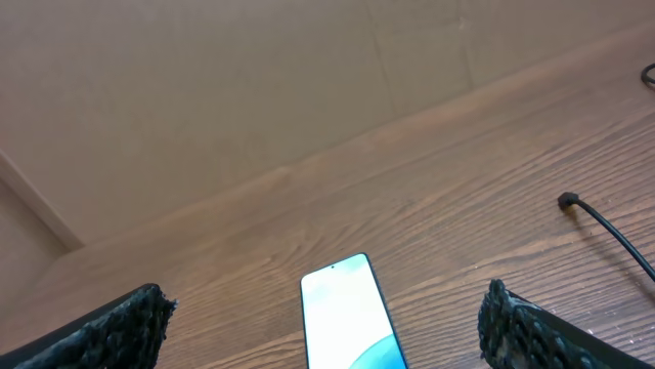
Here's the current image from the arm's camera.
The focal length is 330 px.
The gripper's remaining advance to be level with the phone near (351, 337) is 11.4 cm.
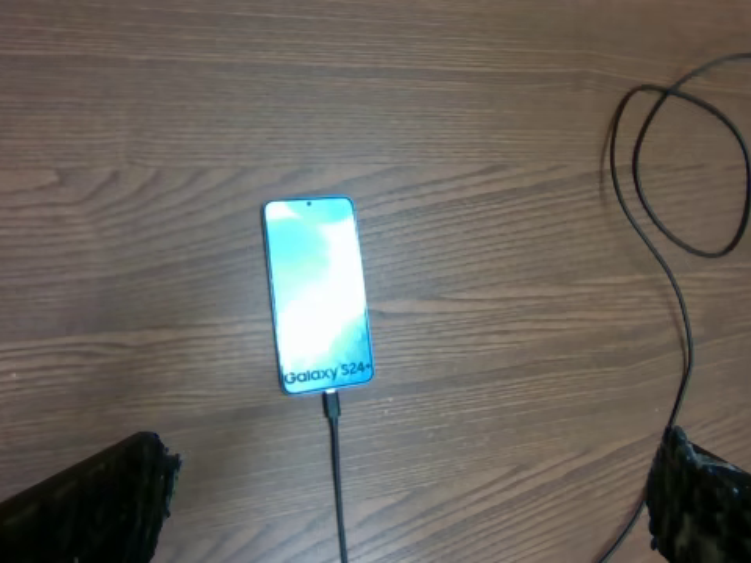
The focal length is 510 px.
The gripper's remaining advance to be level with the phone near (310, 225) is 32.2 cm.
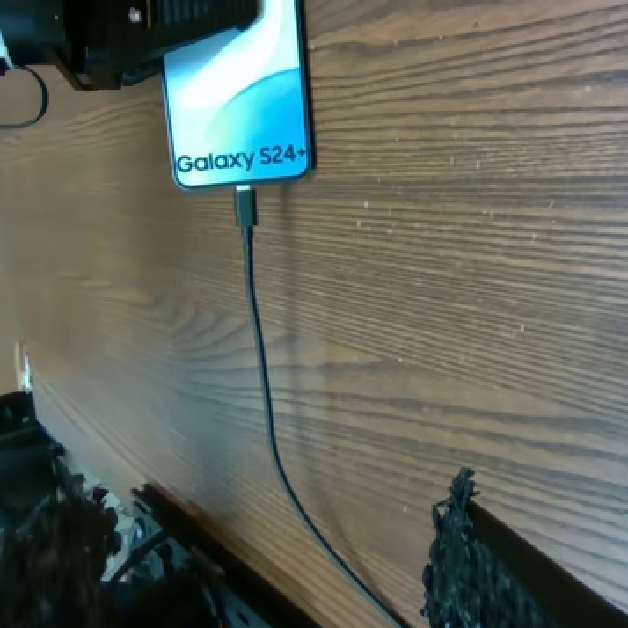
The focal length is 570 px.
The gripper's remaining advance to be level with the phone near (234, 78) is 27.3 cm.
